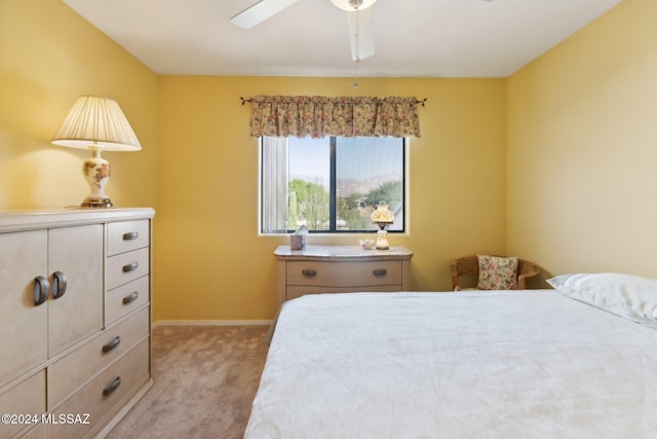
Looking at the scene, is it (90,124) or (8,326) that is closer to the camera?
(8,326)

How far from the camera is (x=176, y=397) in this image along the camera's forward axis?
1.93 meters

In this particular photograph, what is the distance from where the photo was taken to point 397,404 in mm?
778

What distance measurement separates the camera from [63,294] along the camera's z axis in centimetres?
134

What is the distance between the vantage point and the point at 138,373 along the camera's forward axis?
1928mm

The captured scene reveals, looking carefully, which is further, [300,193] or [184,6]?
[300,193]

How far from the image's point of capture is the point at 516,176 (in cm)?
295

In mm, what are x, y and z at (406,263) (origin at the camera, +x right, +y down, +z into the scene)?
(700, 399, 2672)

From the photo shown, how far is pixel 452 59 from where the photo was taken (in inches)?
106

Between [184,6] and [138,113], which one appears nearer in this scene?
[184,6]

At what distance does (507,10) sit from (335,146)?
1790 millimetres

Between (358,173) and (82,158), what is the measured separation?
239 centimetres

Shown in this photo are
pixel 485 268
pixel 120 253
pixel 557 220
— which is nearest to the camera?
pixel 120 253

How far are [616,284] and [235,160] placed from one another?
3018 millimetres

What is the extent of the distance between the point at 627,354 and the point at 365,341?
91 centimetres

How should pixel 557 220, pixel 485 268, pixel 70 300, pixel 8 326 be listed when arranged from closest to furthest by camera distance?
1. pixel 8 326
2. pixel 70 300
3. pixel 557 220
4. pixel 485 268

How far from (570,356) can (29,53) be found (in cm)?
303

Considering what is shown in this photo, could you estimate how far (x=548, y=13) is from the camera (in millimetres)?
2035

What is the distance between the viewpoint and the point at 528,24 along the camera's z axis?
2.15m

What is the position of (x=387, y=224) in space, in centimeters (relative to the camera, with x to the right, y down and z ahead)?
(60, 5, 299)

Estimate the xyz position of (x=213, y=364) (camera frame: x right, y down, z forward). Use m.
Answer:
(-0.91, 1.14, 2.33)

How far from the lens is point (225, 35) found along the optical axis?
2.30 meters

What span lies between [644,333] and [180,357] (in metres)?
2.87
